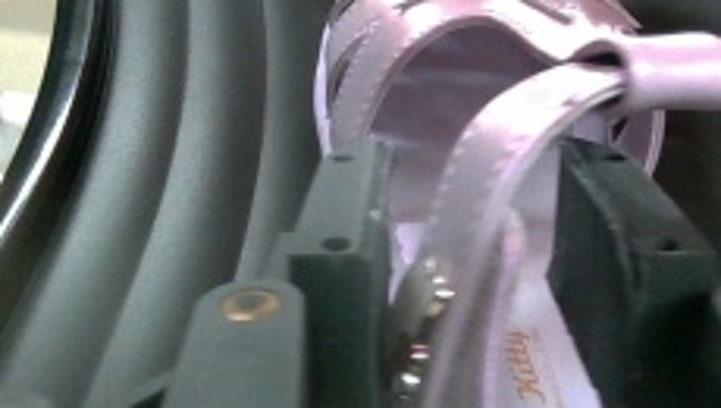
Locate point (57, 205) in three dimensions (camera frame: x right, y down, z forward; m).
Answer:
(-0.063, 0.000, 0.148)

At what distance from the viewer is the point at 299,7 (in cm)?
19.3

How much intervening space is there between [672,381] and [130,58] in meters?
0.146

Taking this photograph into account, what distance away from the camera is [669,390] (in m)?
0.075

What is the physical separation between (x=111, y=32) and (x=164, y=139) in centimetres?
3.6

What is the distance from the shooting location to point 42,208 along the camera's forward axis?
0.144 metres

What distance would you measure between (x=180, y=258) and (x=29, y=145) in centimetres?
4.1

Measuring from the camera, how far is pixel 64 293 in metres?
0.139

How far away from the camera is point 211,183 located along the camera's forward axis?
158 millimetres

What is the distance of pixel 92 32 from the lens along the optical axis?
16.8 centimetres

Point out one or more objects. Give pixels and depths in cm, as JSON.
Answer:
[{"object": "black shelf", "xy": [167, 92], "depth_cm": 16.9}]

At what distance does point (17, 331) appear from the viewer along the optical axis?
0.133 m

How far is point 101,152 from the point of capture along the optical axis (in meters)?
0.157

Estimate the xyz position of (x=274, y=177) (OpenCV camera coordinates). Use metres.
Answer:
(-0.020, -0.007, 0.162)

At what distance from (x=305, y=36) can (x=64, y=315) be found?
9.5 centimetres
